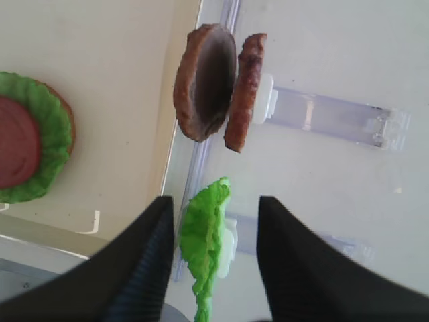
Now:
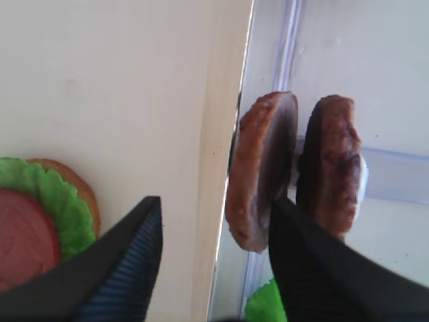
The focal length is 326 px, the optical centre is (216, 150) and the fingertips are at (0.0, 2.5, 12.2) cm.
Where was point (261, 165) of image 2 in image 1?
[199, 63]
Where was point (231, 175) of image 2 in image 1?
[179, 69]
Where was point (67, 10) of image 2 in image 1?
out of view
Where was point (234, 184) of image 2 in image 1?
[180, 75]
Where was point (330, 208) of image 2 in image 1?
[241, 91]
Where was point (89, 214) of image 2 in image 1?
[68, 122]
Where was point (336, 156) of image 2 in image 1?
[247, 56]
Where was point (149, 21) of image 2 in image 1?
out of view
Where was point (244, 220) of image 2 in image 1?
[185, 101]
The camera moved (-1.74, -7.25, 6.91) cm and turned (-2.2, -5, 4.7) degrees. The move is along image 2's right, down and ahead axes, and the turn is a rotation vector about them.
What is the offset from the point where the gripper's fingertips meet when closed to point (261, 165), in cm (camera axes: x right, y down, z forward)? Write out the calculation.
In image 1: (199, 63)
Lens distortion: small
Without the rotation = (199, 63) rotated by (2.2, 5, -4.7) degrees = (220, 50)
Disparity in y = 50 − 165 = -115 px
Pixels from centre = 50 − 150 = -100 px
Depth = (focal length × move down − pixels from centre × move ahead) ÷ disparity = (326 × (-7.25) − (-100) × 6.91) ÷ (-115) = (-2363.5 − (-691)) ÷ (-115) = -1672.5 ÷ (-115) = 14.5 cm
Right of the camera = (x − centre x) × depth ÷ focal length = (261 − 216) × 14.5 ÷ 326 = 2.0 cm
Down from the camera = (y − centre y) × depth ÷ focal length = (165 − 150) × 14.5 ÷ 326 = 0.7 cm
From the fingertips = (right, down, depth) − fingertips = (2.0, 0.7, 14.5) − (0.0, 2.5, 12.2) = (2.0, -1.8, 2.3) cm
Would closing now pinch that exact spot? no
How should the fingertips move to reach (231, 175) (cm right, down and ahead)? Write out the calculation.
In image 1: (179, 69)
Lens distortion: small
Without the rotation = (179, 69) rotated by (2.2, 5, -4.7) degrees = (200, 58)
Disparity in y = 58 − 175 = -117 px
Pixels from centre = 58 − 150 = -92 px
Depth = (focal length × move down − pixels from centre × move ahead) ÷ disparity = (326 × (-7.25) − (-92) × 6.91) ÷ (-117) = (-2363.5 − (-635.72)) ÷ (-117) = -1727.78 ÷ (-117) = 14.8 cm
Right of the camera = (x − centre x) × depth ÷ focal length = (231 − 216) × 14.8 ÷ 326 = 0.7 cm
Down from the camera = (y − centre y) × depth ÷ focal length = (175 − 150) × 14.8 ÷ 326 = 1.1 cm
From the fingertips = (right, down, depth) − fingertips = (0.7, 1.1, 14.8) − (0.0, 2.5, 12.2) = (0.7, -1.4, 2.6) cm
Would closing now pinch that exact spot? no
